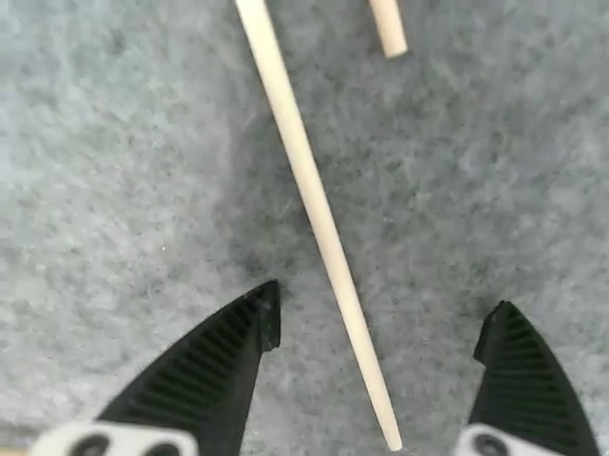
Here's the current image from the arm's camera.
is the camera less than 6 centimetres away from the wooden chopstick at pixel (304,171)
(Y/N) N.
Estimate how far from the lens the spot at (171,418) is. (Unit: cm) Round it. 8 centimetres.
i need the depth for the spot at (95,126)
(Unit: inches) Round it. 4 inches.
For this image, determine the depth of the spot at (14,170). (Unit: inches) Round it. 4 inches.
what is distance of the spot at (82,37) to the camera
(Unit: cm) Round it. 10 centimetres.
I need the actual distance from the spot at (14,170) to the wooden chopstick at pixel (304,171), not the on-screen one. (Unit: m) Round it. 0.08 metres.
